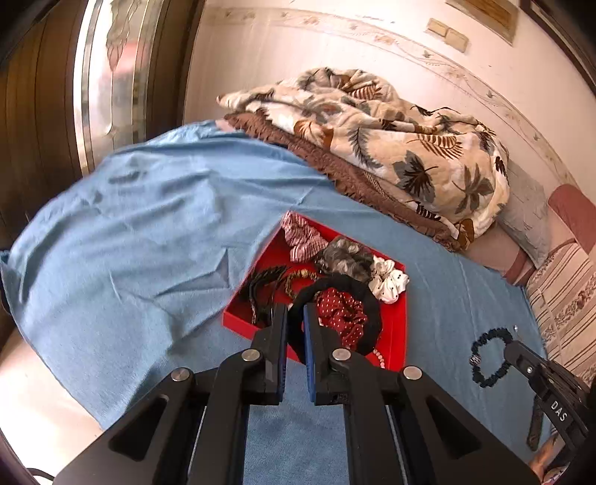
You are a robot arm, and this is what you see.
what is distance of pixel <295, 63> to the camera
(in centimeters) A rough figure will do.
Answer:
71 cm
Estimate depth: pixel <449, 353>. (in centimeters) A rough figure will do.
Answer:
32 cm
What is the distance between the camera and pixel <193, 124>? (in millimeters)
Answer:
611 mm
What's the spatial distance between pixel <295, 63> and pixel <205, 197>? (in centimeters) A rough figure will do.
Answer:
75 cm
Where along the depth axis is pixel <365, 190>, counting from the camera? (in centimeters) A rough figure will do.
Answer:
58 cm
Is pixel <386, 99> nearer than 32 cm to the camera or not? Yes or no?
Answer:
no
